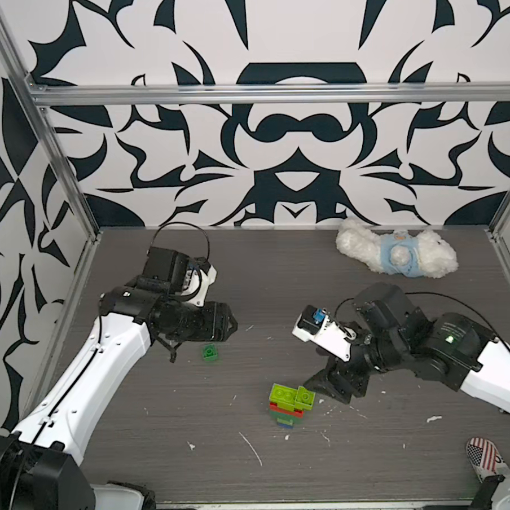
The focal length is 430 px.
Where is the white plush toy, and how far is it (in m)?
(399, 253), 1.014 m
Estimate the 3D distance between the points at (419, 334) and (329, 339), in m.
0.130
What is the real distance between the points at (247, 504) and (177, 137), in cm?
82.4
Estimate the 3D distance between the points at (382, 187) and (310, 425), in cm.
65.9
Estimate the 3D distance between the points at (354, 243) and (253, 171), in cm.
33.1
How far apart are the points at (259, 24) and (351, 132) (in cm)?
32.9
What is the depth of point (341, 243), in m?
1.059
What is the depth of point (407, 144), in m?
1.077
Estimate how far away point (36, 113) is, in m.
0.956
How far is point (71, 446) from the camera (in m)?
0.424
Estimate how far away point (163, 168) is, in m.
1.130
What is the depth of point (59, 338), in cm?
106.1
